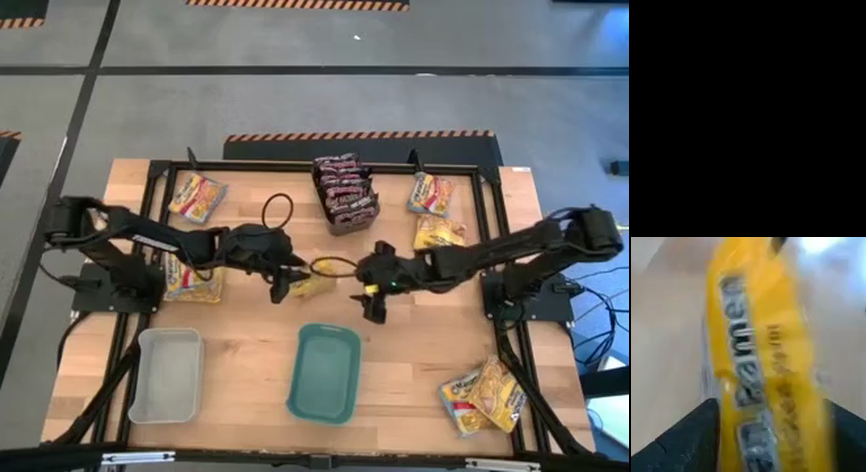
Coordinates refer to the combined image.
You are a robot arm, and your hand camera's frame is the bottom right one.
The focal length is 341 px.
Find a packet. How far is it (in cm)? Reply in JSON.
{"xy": [764, 396], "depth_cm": 9.5}
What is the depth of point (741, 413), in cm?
9.5
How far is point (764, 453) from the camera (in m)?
0.089
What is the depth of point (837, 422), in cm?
8.7
